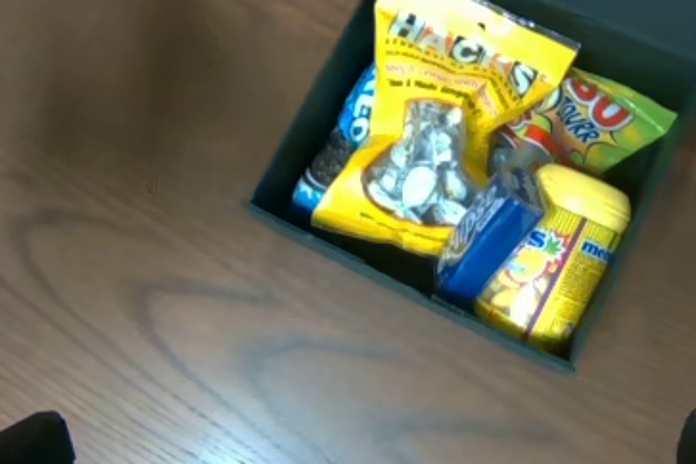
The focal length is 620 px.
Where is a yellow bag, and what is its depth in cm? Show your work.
Location: (472, 64)
Opposite edges: (381, 241), (486, 2)
Size in pixels = √((486 - 381)² + (241 - 2)²) = 261 px
Real size ≈ 14.6 cm
Distance = focal length · real size / size in pixels = 620 · 14.6 / 261 = 34.7 cm
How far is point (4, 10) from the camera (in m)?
0.503
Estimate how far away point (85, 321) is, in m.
0.434
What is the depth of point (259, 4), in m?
0.468
